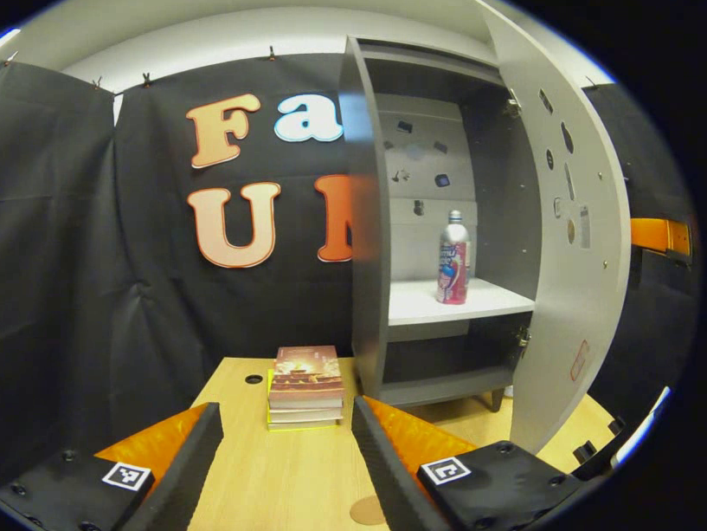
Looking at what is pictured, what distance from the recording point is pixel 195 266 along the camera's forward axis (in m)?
0.840

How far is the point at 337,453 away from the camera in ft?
1.508

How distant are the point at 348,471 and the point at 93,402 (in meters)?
0.792

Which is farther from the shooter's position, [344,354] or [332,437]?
[344,354]

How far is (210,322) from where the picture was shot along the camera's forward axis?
876mm

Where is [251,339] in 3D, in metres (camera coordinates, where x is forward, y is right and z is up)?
(0.901, -0.358, -0.303)

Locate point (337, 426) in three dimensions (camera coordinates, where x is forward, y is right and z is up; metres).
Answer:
(0.555, -0.014, -0.434)

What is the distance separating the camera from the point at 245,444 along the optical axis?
0.450 metres

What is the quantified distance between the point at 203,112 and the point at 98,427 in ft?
4.342

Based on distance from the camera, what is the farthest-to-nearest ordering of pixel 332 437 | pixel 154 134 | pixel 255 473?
pixel 154 134 → pixel 332 437 → pixel 255 473

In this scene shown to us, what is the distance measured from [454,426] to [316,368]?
15.77 inches

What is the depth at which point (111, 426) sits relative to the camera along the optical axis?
0.479 meters

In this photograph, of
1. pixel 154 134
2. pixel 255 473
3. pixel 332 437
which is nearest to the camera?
pixel 255 473

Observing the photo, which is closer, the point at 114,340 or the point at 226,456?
the point at 226,456

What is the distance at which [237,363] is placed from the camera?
2.755 ft

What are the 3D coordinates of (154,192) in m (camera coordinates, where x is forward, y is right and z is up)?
(0.747, -0.677, 0.310)

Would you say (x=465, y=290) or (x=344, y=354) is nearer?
(x=465, y=290)

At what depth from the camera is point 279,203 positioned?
0.830 m

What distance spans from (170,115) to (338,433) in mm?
1286

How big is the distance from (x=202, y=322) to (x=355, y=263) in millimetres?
632

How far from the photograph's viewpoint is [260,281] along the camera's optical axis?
0.865m

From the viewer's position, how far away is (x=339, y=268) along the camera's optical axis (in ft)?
2.881

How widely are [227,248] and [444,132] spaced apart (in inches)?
32.06
